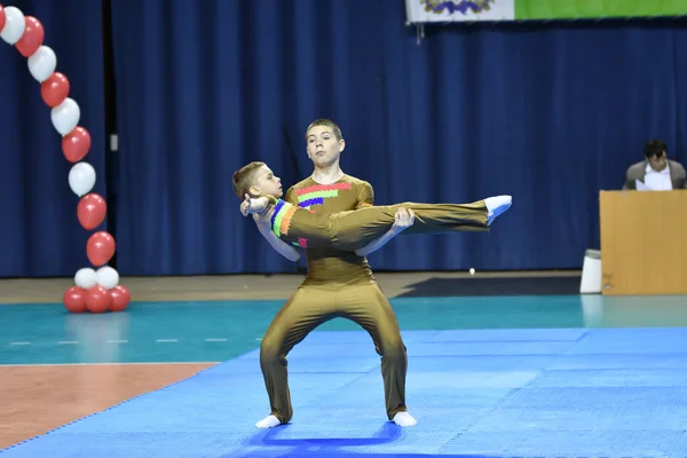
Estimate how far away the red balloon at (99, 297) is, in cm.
1570.2
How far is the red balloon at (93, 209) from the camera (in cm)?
1581.9
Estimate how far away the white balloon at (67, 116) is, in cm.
1549.3
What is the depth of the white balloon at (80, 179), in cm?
1578.0
